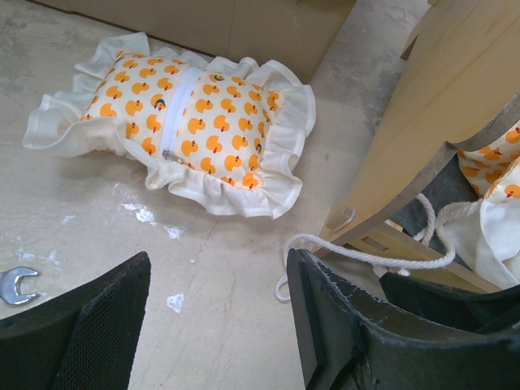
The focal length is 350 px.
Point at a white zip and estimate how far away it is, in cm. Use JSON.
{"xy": [188, 80], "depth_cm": 34.6}
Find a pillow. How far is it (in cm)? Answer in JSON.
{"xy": [210, 121], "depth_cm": 33.1}
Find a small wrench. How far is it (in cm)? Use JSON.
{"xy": [0, 283], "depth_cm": 30.5}
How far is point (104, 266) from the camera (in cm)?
32.9
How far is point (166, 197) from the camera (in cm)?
36.4
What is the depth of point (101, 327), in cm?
9.3
